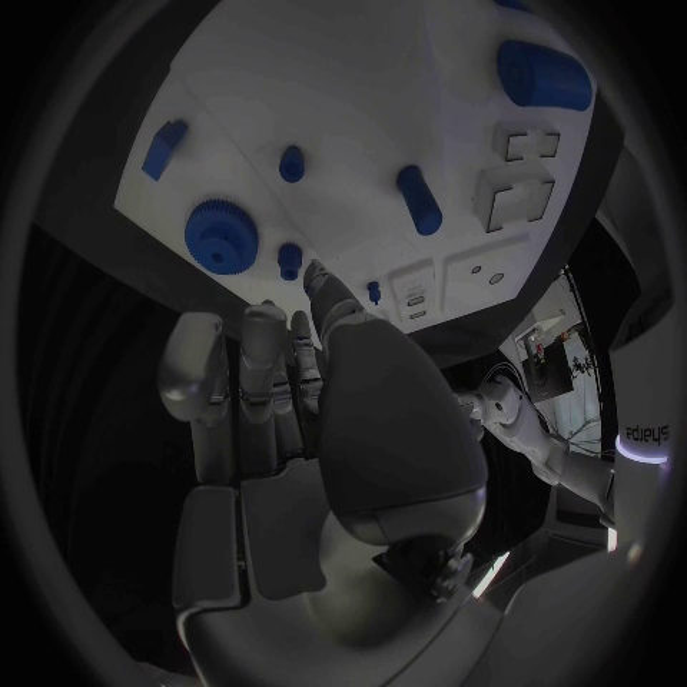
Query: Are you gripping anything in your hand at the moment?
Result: No, nothing is visibly gripped in my hand, though a fingertip is close to the white surface.
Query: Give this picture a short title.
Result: Robot hand beside blue parts
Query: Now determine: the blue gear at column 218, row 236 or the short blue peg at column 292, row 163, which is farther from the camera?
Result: The blue gear.
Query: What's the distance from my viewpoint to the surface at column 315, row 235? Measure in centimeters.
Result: ~14 cm.
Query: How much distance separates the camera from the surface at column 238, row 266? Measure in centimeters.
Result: ~14 cm.
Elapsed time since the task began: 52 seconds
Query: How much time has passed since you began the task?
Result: 52 seconds
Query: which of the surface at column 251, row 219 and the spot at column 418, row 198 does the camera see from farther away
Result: The surface at column 251, row 219.
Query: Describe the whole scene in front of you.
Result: A grey robotic hand reaches toward a white surface holding several blue parts, including gears, cylinders and a small block. The surface also has raised fixtures and slots along one side. Around it the surroundings are mostly dark, with another robotic arm and some equipment visible on the right.
